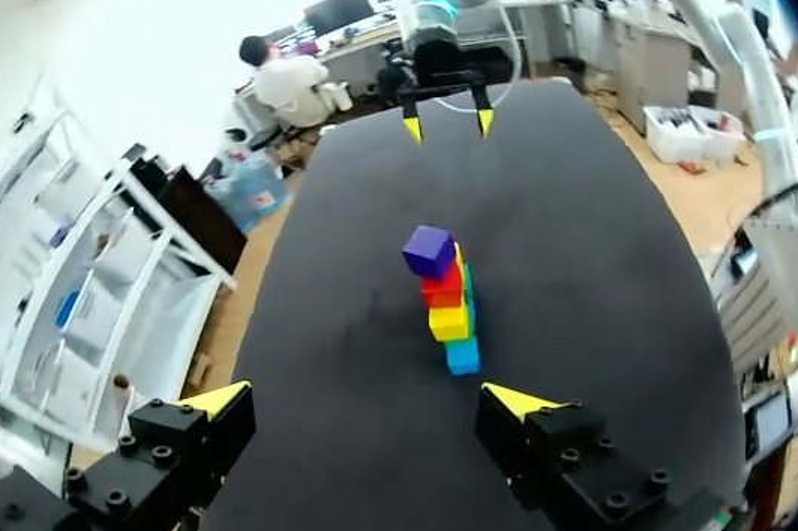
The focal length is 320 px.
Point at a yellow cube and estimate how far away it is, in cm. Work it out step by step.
Position in the image: (447, 321)
Edges: (429, 326), (469, 317)
Size in the image = √((469 − 429)² + (326 − 317)²) = 41 px
Physical size ≈ 3.5 cm
Depth = focal length × physical size / size in the image = 320 × 3.5 / 41 = 27.3 cm
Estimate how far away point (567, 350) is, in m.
0.28
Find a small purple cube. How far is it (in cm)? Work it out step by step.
Position in the image: (431, 249)
Edges: (419, 274), (441, 230)
Size in the image = √((441 − 419)² + (274 − 230)²) = 49 px
Physical size ≈ 4.0 cm
Depth = focal length × physical size / size in the image = 320 × 4.0 / 49 = 26.1 cm
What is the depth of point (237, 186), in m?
1.98
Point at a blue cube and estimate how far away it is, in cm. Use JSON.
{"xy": [461, 351], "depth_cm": 29.7}
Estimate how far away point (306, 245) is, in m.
0.55
